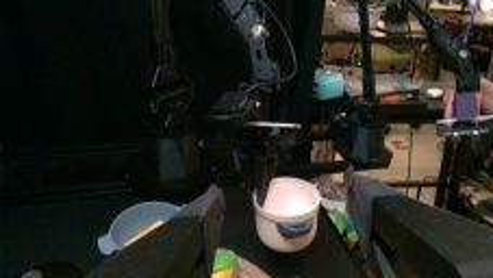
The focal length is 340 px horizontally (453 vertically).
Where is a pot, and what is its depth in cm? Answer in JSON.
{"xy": [279, 229], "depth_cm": 54.6}
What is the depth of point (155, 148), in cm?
62.6
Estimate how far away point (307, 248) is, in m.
0.609
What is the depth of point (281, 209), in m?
0.633
